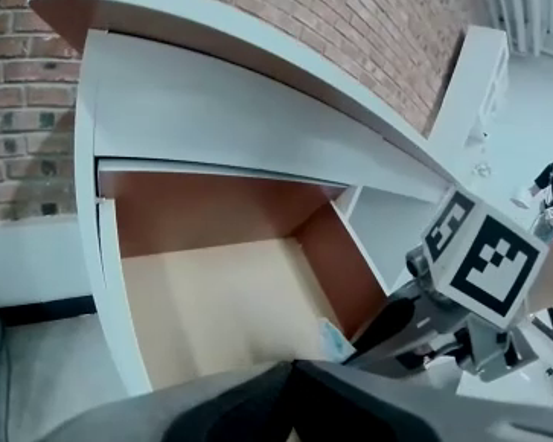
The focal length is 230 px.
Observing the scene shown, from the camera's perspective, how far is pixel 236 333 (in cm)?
25.3

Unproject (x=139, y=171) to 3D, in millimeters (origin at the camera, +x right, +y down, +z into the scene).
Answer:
(-101, -38, 160)

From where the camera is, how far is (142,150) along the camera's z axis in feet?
0.498

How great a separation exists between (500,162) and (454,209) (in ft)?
8.313

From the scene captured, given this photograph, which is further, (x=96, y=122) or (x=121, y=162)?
(x=121, y=162)

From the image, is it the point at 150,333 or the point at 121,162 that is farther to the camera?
the point at 150,333

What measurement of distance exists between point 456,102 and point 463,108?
6.8 centimetres

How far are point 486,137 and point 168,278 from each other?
2.570 m

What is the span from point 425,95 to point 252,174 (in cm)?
162.3

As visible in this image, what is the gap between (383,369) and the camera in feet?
0.534

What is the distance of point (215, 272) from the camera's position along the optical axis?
0.958 ft

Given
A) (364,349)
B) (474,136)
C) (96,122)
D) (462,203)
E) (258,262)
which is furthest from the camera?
(474,136)

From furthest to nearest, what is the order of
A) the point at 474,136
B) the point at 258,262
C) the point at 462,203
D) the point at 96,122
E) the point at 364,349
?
the point at 474,136 > the point at 258,262 > the point at 364,349 > the point at 462,203 > the point at 96,122

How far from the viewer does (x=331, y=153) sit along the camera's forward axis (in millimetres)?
259

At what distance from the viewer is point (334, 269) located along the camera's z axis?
1.118 feet

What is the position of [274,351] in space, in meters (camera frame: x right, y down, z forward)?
(-0.004, 0.162, 0.259)

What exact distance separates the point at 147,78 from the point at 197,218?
147 mm

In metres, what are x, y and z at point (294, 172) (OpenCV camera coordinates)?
(0.019, -0.052, 0.248)

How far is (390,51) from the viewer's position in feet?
3.029

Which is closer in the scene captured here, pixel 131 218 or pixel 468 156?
pixel 131 218

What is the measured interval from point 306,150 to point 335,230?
0.474ft

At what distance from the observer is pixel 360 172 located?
0.317 metres

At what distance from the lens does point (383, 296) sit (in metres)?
0.282
